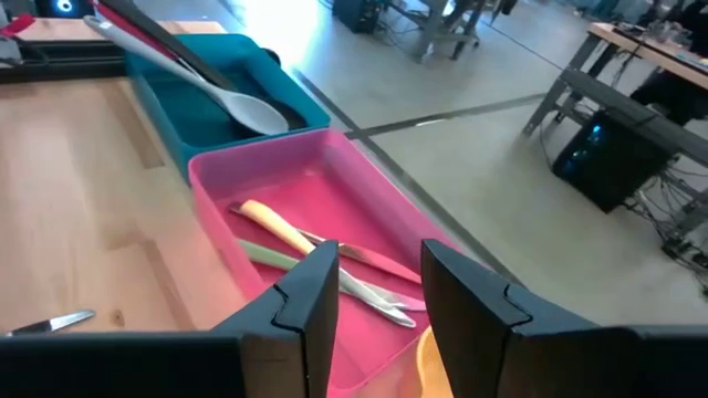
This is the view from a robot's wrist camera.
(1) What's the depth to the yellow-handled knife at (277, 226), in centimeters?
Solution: ~37.8 centimeters
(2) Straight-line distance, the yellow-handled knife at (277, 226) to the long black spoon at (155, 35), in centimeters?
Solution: ~30.0 centimeters
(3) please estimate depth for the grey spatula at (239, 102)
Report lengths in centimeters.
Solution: ~46.3 centimeters
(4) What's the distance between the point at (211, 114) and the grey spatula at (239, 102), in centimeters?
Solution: ~6.9 centimeters
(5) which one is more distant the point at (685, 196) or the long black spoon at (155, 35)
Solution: the point at (685, 196)
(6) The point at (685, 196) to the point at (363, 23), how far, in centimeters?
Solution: ~296.7 centimeters
